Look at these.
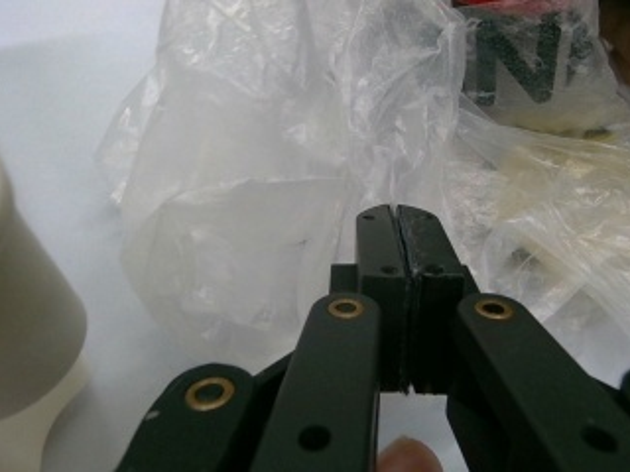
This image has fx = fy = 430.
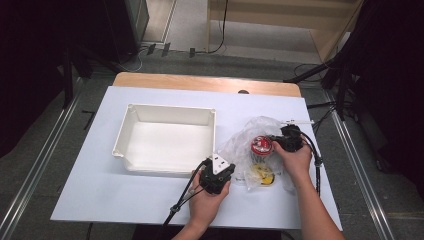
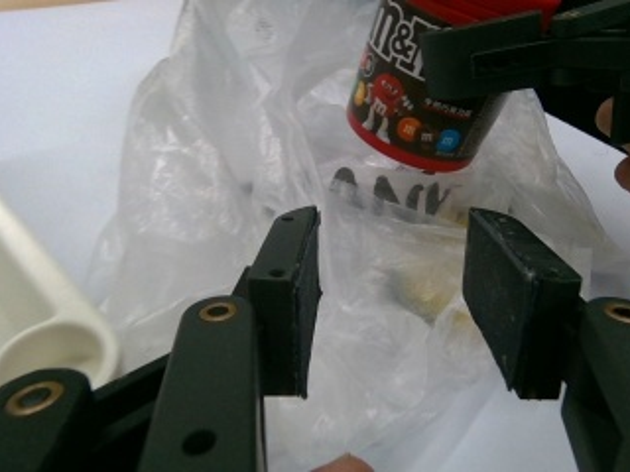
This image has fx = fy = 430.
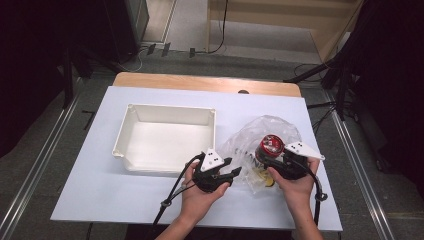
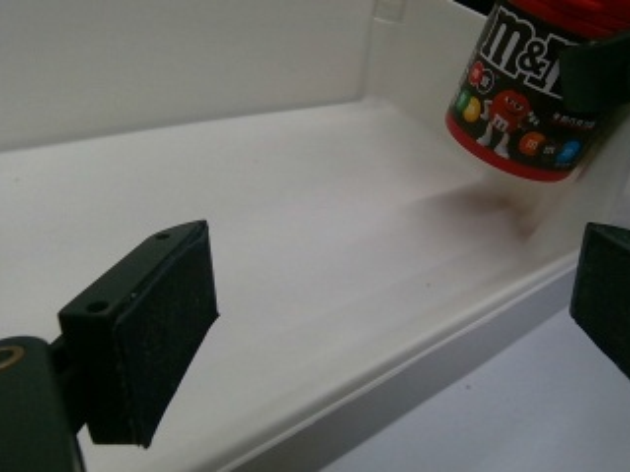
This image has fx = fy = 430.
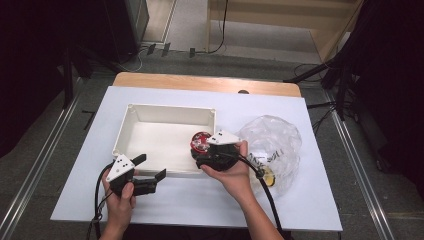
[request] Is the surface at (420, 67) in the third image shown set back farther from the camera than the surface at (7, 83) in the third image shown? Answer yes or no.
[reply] no
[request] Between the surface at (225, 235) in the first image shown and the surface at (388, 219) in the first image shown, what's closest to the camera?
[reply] the surface at (388, 219) in the first image shown
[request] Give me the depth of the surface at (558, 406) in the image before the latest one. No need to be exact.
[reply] roughly 6 in
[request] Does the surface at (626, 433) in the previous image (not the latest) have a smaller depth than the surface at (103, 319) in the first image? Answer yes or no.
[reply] no
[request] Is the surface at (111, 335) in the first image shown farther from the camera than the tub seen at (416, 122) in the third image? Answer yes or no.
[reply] no
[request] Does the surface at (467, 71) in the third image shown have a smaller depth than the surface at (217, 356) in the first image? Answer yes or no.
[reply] no
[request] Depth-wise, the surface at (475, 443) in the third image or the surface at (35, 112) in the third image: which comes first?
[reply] the surface at (475, 443) in the third image
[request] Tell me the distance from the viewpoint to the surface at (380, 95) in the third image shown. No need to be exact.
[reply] roughly 7 in
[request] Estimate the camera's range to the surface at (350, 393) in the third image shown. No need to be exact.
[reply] roughly 6 in
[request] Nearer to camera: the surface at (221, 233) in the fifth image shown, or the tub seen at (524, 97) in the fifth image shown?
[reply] the tub seen at (524, 97) in the fifth image shown
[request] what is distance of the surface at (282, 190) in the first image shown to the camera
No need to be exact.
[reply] roughly 6 in
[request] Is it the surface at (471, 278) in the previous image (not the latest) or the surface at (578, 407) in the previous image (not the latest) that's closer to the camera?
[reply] the surface at (578, 407) in the previous image (not the latest)
